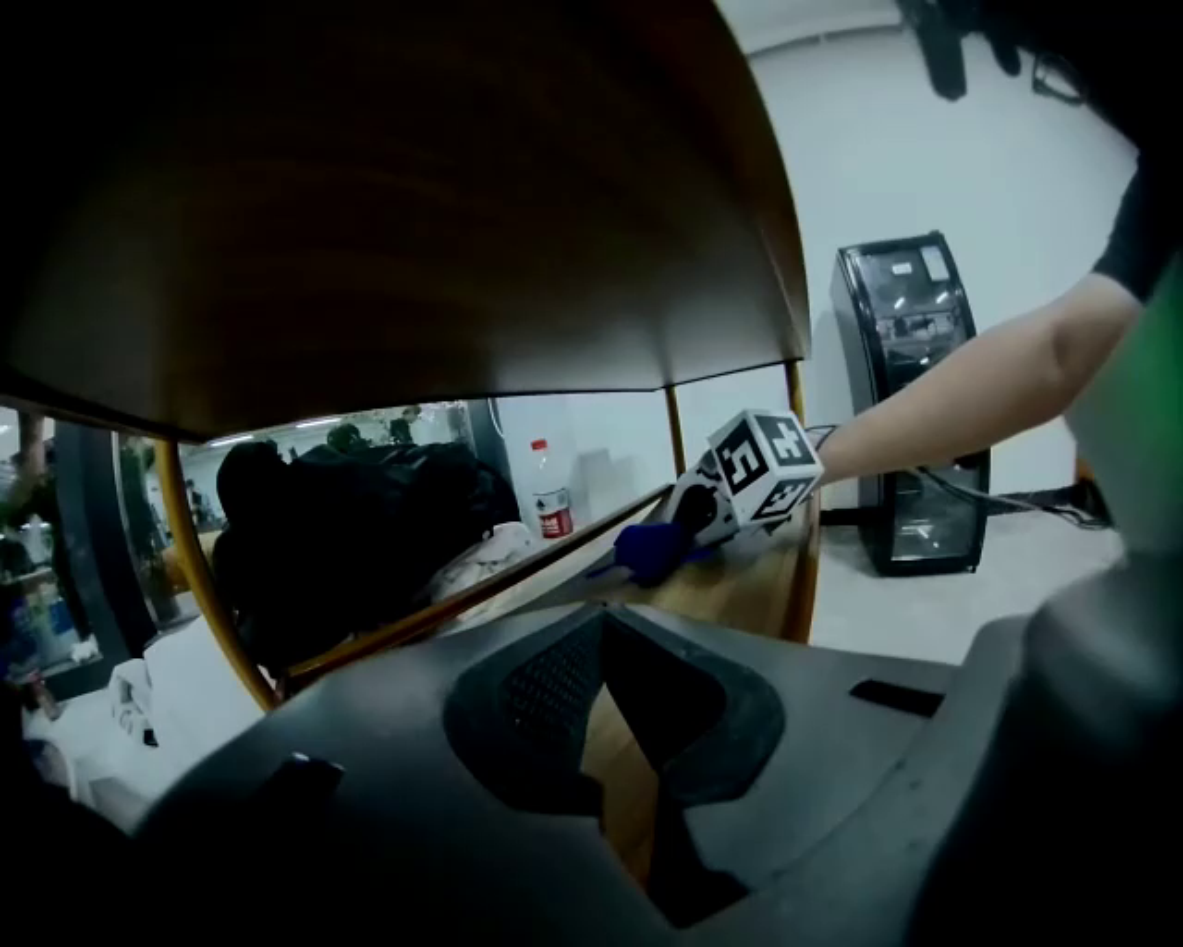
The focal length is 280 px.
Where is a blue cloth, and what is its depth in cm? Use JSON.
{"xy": [649, 550], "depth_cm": 29.3}
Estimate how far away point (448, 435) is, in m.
0.761
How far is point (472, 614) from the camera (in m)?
0.340
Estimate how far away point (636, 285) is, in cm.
9.8
